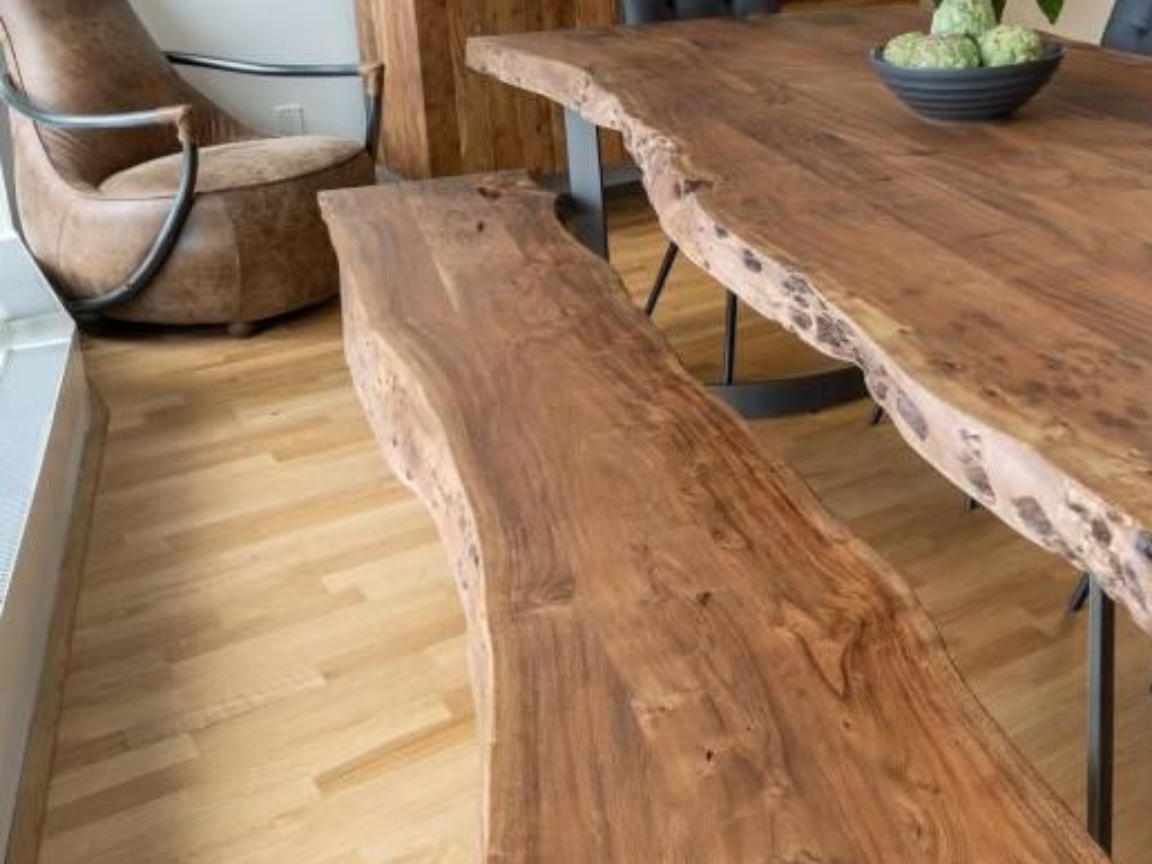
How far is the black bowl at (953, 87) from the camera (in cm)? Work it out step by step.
Opposite edges: (871, 64), (1062, 60)
Real size ≈ 26.7 cm
Size in the image = √((1062 − 871)² + (64 − 60)²) = 191 px
Focal length ≈ 1420 px
Distance from the camera = focal length × real size ÷ size in the image = 1420 × 26.7 ÷ 191 = 198.5 cm
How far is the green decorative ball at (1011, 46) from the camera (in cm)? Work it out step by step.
Opposite edges: (978, 49), (1043, 41)
Real size ≈ 9.0 cm
Size in the image = √((1043 − 978)² + (49 − 41)²) = 65 px
Distance from the camera = focal length × real size ÷ size in the image = 1420 × 9.0 ÷ 65 = 196.6 cm
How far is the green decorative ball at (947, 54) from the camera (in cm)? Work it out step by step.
Opposite edges: (916, 51), (979, 51)
Real size ≈ 8.7 cm
Size in the image = 979 − 916 = 63 px
Distance from the camera = focal length × real size ÷ size in the image = 1420 × 8.7 ÷ 63 = 196.1 cm
